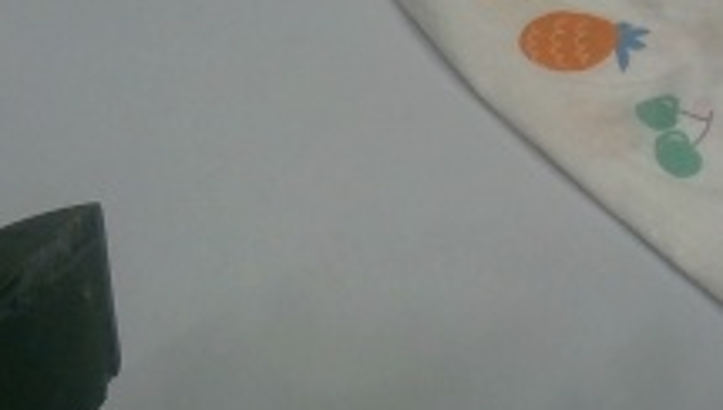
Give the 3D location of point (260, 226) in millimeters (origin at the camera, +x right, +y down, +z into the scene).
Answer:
(-25, 6, 186)

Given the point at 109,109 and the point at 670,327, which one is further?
the point at 109,109

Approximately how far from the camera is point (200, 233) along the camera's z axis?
7.25 inches

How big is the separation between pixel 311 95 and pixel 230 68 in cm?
2.8

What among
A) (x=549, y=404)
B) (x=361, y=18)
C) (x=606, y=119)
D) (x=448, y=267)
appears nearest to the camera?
(x=549, y=404)

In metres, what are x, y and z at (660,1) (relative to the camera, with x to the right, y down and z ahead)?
(0.104, -0.071, 0.248)

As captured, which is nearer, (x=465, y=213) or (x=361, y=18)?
(x=465, y=213)

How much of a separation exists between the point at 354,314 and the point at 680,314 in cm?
7.7

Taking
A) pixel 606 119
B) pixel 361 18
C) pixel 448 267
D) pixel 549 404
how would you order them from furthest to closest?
pixel 361 18
pixel 606 119
pixel 448 267
pixel 549 404

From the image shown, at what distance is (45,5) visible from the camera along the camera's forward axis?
9.77 inches

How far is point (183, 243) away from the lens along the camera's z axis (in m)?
0.18

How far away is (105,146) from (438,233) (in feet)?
0.31

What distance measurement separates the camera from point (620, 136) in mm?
206

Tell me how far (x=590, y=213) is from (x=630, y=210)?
1.1cm

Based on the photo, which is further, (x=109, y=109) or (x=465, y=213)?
(x=109, y=109)

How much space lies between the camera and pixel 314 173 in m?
0.20

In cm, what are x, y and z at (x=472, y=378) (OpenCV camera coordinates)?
(2.4, 3.8, 15.8)

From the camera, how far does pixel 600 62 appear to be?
22.8 cm

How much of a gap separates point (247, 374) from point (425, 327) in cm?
4.1

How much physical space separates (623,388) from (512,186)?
62 mm

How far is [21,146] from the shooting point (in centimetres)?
20.4

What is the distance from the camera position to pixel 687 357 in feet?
0.53

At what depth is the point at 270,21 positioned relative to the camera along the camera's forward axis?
24.3 cm
